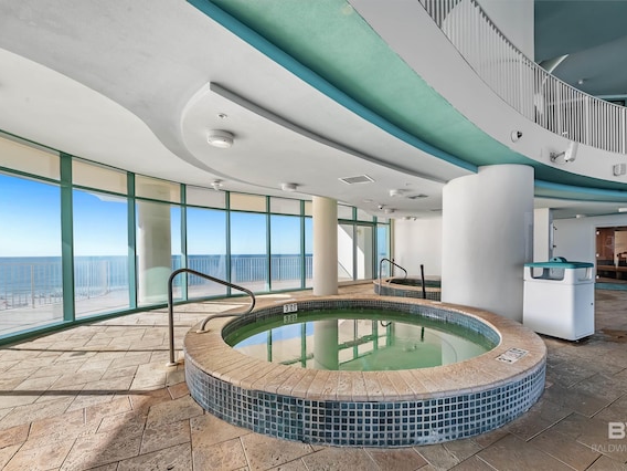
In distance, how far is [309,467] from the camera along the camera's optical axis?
169 centimetres

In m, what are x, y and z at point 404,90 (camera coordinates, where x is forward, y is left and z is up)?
(2.33, -0.76, 1.19)

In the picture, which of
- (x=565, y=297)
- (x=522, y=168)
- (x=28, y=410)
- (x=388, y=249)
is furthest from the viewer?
(x=388, y=249)

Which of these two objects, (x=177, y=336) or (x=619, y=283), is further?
(x=619, y=283)

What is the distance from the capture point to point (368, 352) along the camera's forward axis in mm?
3752

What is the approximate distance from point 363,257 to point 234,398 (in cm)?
906

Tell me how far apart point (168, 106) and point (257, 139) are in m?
0.85

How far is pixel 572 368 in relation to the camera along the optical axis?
112 inches

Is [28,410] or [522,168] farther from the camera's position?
[522,168]

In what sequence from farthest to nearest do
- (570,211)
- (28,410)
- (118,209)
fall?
(570,211) > (118,209) > (28,410)

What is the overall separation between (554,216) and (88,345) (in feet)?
39.1

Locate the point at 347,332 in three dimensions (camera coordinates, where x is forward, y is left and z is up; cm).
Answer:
(458, -55, -154)

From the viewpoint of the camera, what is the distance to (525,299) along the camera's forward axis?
4018mm

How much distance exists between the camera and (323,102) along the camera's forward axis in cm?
233

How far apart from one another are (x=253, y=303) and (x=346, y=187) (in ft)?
9.14

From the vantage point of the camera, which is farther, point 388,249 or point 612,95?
point 388,249

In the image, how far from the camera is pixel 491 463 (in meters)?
1.63

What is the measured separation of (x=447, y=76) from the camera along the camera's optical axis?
2454 millimetres

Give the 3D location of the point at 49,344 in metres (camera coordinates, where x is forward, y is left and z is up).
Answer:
(4.13, 3.58, -1.48)

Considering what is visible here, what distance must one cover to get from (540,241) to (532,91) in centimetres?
524

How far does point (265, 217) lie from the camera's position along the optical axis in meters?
8.27

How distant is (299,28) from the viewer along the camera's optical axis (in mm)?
1730

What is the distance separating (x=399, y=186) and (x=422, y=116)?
7.77ft
